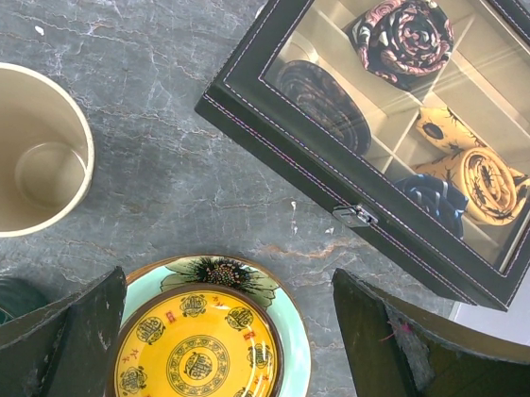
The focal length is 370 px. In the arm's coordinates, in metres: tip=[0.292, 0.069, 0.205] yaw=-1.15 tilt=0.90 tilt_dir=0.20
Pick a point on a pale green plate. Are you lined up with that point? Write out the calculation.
Pale green plate: pixel (238, 273)
Going straight down, the gripper lands at: (179, 254)
Gap right in the image ≈ 0.051 m
Gap up in the image ≈ -0.018 m
Image right, in the arm's axes = (cos(yaw), sin(yaw)) = (cos(-1.15), sin(-1.15)) = (0.408, -0.913)
Image up, in the arm's axes = (-sin(yaw), cos(yaw)) = (0.913, 0.408)
Move = gap right * image right + gap up * image up = 0.051 * (0.408, -0.913) + (-0.018) * (0.913, 0.408) = (0.004, -0.054) m
Target = tip + move = (0.292, 0.069) + (0.004, -0.054) = (0.296, 0.015) m
Distance to move = sqrt(0.004^2 + (-0.054)^2) = 0.054 m
Lined up (within 0.02 m)? 0.054 >= 0.02, so no
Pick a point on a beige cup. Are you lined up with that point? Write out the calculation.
Beige cup: pixel (13, 150)
Going straight down, the gripper lands at: (179, 254)
Gap right in the image ≈ -0.124 m
Gap up in the image ≈ 0.082 m
Image right, in the arm's axes = (cos(yaw), sin(yaw)) = (cos(-1.15), sin(-1.15)) = (0.408, -0.913)
Image up, in the arm's axes = (-sin(yaw), cos(yaw)) = (0.913, 0.408)
Move = gap right * image right + gap up * image up = -0.124 * (0.408, -0.913) + 0.082 * (0.913, 0.408) = (0.024, 0.147) m
Target = tip + move = (0.292, 0.069) + (0.024, 0.147) = (0.316, 0.216) m
Distance to move = sqrt(0.024^2 + 0.147^2) = 0.149 m
Lined up (within 0.02 m)? 0.149 >= 0.02, so no
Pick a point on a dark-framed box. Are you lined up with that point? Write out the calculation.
Dark-framed box: pixel (393, 107)
Going straight down, the gripper lands at: (179, 254)
Gap right in the image ≈ 0.183 m
Gap up in the image ≈ 0.125 m
Image right, in the arm's axes = (cos(yaw), sin(yaw)) = (cos(-1.15), sin(-1.15)) = (0.408, -0.913)
Image up, in the arm's axes = (-sin(yaw), cos(yaw)) = (0.913, 0.408)
Move = gap right * image right + gap up * image up = 0.183 * (0.408, -0.913) + 0.125 * (0.913, 0.408) = (0.189, -0.116) m
Target = tip + move = (0.292, 0.069) + (0.189, -0.116) = (0.481, -0.047) m
Distance to move = sqrt(0.189^2 + (-0.116)^2) = 0.222 m
Lined up (within 0.02 m)? 0.222 >= 0.02, so no
